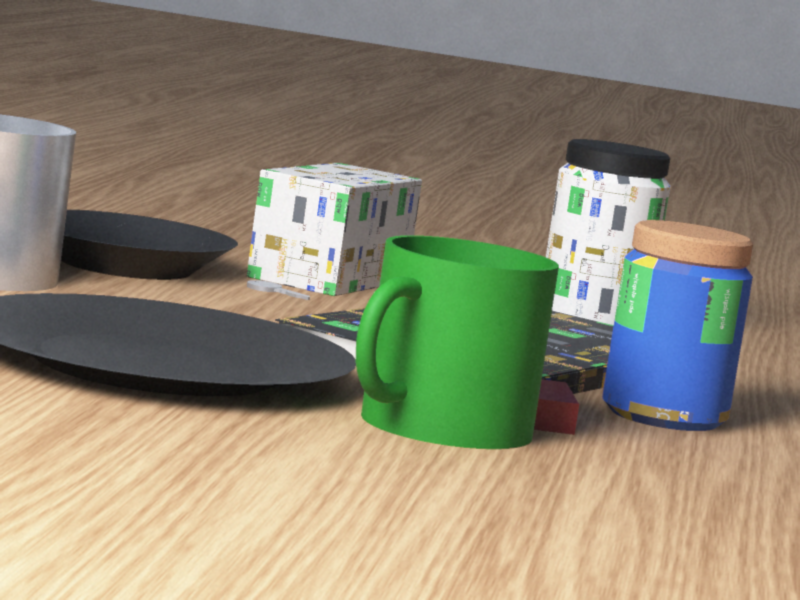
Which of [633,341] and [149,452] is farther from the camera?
[633,341]

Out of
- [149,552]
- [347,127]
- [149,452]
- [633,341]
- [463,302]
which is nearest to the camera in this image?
[149,552]

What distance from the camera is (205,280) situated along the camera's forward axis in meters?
1.600

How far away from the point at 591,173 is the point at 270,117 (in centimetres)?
117.8

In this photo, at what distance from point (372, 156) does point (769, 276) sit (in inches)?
22.91

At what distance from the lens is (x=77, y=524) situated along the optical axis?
984 mm

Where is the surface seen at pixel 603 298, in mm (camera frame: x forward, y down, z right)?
(1581, -1, 130)

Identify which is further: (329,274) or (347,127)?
(347,127)

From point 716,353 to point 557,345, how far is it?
0.156 metres

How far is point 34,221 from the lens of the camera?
1.464 m

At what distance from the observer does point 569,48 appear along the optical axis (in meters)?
4.204

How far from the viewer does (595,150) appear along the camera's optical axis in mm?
1574

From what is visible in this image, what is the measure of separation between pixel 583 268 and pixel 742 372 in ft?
0.400

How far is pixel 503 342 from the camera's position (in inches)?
47.90

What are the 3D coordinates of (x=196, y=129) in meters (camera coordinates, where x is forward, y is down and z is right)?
(2.489, -0.172, -0.205)

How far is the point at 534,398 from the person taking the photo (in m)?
1.245

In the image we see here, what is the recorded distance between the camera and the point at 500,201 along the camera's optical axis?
2.255 metres
